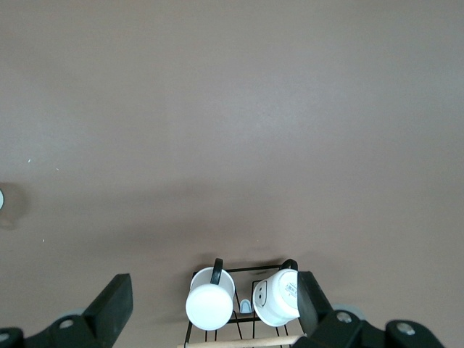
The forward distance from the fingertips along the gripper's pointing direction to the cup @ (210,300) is 32 centimeters.
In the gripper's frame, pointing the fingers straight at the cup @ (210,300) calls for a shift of 3 centimeters left and 21 centimeters down.
